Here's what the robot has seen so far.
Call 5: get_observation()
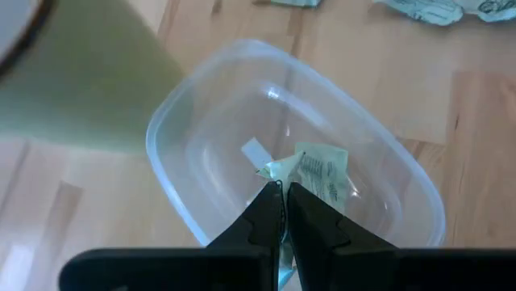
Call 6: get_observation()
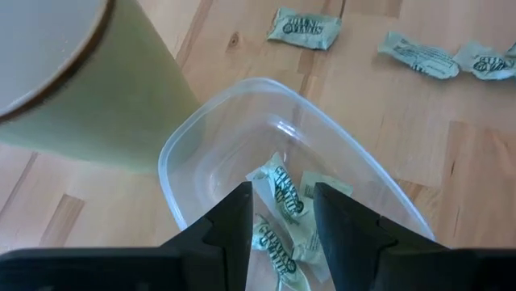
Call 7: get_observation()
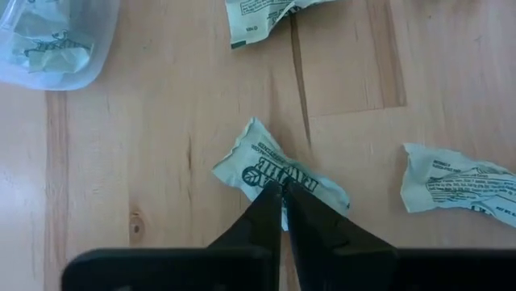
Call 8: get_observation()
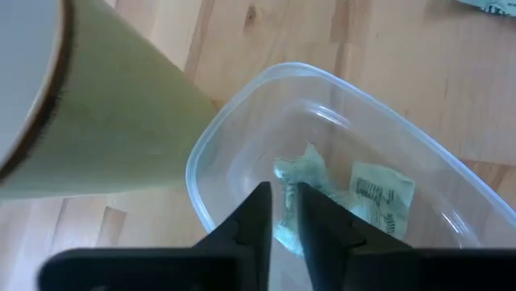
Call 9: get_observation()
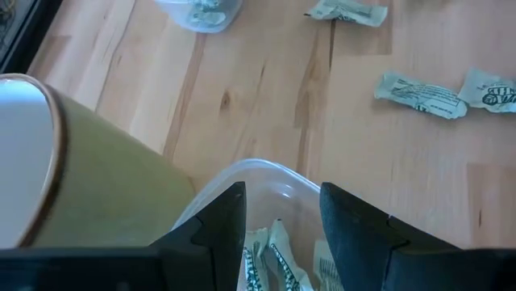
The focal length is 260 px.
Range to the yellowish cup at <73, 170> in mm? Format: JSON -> {"value_mm": 94}
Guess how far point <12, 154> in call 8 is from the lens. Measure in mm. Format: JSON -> {"value_mm": 73}
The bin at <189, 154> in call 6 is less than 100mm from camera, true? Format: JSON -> {"value": false}
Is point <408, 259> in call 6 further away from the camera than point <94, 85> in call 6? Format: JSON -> {"value": false}
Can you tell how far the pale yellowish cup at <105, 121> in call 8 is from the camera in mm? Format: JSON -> {"value_mm": 92}
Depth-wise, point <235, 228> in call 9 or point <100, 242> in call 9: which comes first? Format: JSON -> {"value": "point <235, 228> in call 9"}
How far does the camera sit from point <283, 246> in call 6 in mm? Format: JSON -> {"value_mm": 156}
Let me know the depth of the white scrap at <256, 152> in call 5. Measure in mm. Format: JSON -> {"value_mm": 174}
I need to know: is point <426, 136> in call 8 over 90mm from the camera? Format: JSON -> {"value": true}
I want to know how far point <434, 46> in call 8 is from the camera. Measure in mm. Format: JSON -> {"value_mm": 149}
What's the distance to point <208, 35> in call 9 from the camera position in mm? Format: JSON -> {"value_mm": 251}
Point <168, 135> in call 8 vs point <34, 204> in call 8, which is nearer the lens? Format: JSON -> {"value": "point <168, 135> in call 8"}
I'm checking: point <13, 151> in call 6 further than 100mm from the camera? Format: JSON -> {"value": true}
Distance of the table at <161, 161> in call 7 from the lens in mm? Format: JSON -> {"value_mm": 123}
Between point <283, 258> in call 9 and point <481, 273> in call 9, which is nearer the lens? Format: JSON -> {"value": "point <481, 273> in call 9"}
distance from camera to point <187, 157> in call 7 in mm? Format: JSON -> {"value_mm": 122}
